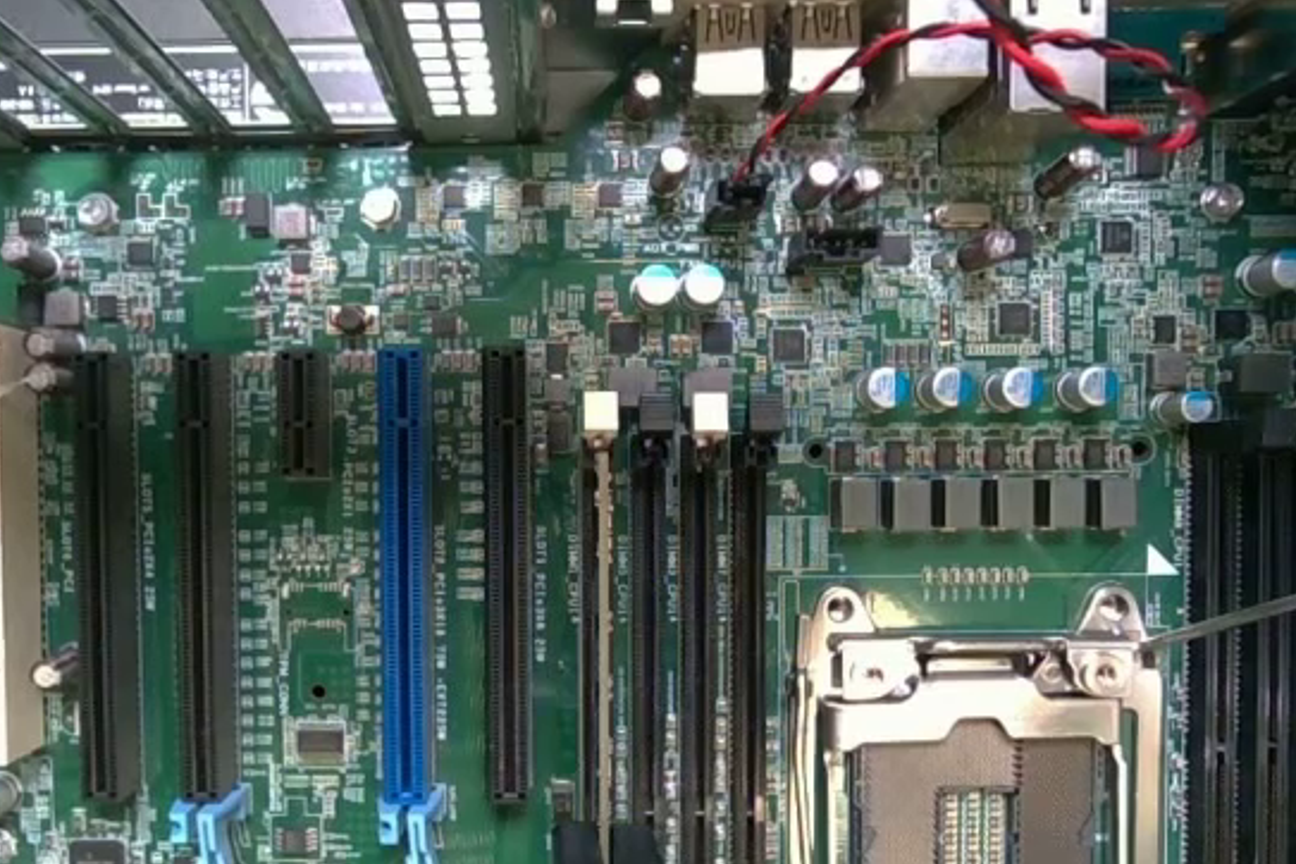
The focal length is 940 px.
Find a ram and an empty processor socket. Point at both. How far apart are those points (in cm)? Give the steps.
Ram: pixel (597, 631), depth ≈ 19.4 cm
Empty processor socket: pixel (977, 812), depth ≈ 19.2 cm
Difference across the image ≈ 8.7 cm
Depth difference = 19.4 - 19.2 = 0.2 cm
Total distance = sqrt(difference across the image^2 + depth difference^2) = sqrt(8.7^2 + 0.2^2) = 8.7 cm
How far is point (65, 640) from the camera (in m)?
0.195
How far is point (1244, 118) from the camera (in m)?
0.190
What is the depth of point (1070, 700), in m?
0.190
